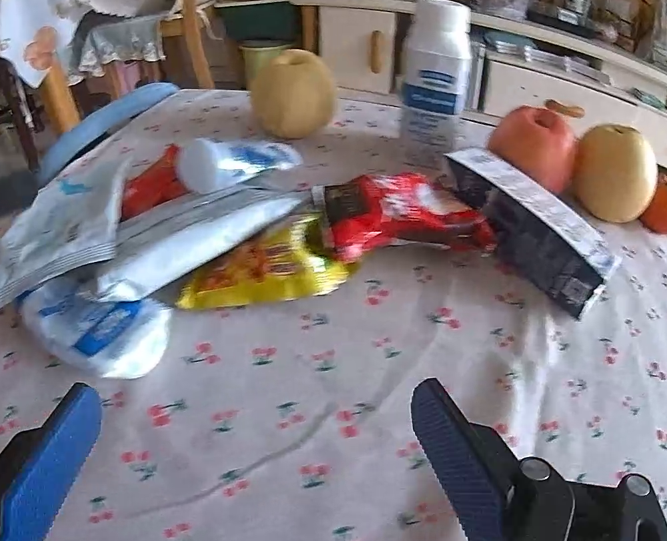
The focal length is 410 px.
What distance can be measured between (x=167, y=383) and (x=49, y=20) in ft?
4.29

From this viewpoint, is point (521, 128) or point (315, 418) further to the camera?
point (521, 128)

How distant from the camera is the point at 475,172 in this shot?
0.24m

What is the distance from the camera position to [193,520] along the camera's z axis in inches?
5.42

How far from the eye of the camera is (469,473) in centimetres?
8.0

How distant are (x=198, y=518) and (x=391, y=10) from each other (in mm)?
1326

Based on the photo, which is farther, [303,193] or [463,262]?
[463,262]

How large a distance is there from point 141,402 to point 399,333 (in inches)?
5.26

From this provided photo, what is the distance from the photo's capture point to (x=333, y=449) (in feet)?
0.54

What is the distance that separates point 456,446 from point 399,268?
0.529 ft

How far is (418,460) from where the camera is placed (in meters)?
0.16

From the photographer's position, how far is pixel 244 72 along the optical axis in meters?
1.44

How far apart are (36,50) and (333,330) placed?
1334 mm

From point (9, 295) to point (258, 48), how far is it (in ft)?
4.61

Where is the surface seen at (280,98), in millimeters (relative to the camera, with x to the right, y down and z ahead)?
(-40, -144, 319)

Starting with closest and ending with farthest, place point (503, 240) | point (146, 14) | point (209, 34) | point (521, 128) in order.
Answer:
point (503, 240) < point (521, 128) < point (146, 14) < point (209, 34)

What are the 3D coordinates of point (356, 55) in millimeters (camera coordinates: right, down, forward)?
(99, -696, 1211)

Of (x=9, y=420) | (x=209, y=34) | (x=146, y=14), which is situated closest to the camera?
(x=9, y=420)

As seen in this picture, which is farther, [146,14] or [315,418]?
[146,14]

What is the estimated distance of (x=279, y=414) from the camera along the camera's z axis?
176 mm

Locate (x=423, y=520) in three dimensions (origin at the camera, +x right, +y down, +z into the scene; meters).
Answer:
(0.041, 0.100, 0.143)

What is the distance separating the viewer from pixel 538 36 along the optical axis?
1008 millimetres

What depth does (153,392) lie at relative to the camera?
0.18m
